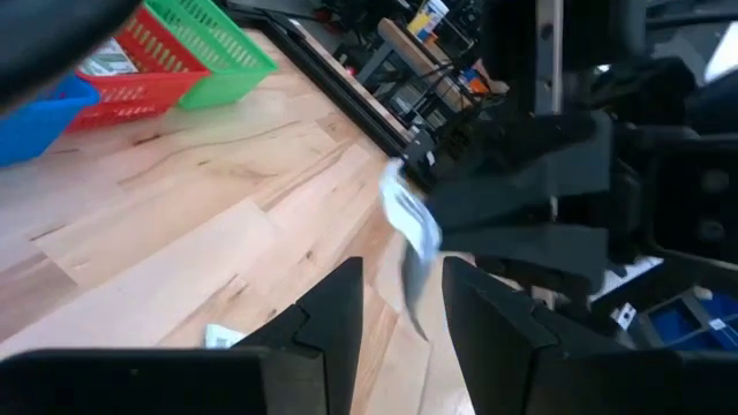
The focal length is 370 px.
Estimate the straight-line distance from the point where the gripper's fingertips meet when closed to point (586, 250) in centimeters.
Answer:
7.5

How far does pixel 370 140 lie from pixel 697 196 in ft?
1.65

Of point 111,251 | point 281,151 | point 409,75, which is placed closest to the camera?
point 111,251

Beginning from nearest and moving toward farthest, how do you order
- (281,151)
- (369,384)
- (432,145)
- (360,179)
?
(369,384) → (281,151) → (360,179) → (432,145)

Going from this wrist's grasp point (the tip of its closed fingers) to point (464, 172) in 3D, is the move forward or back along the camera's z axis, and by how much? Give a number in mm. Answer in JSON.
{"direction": "forward", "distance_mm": 26}

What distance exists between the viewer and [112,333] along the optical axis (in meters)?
0.19

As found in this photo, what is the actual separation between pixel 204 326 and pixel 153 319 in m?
0.03

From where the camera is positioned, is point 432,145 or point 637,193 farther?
point 432,145

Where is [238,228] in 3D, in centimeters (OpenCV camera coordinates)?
(-10.4, 1.4, 29.2)

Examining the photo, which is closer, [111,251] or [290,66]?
[111,251]

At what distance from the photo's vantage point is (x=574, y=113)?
134mm

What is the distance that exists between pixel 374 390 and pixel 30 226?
9.31 inches

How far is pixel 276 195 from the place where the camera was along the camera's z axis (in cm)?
35.2

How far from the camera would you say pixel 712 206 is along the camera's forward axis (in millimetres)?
128

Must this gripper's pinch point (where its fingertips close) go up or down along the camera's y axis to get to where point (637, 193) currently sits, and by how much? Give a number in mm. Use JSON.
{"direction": "up", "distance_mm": 26}

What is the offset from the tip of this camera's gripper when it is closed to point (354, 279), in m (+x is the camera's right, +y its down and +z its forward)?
(-0.014, -0.003, -0.021)

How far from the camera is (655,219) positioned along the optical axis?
0.14 metres

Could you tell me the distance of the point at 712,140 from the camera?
0.417 feet

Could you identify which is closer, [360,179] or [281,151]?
[281,151]

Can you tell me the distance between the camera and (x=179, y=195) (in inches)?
10.81

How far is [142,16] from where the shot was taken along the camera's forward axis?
0.30 meters

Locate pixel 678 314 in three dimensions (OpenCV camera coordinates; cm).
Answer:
(303.9, 102.0, 365.3)

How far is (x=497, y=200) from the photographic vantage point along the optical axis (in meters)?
0.13

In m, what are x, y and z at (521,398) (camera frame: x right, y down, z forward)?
(0.026, 0.032, 0.063)

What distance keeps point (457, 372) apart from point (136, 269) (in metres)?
0.29

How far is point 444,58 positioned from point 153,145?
5.847ft

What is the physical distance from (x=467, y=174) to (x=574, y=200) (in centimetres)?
4.8
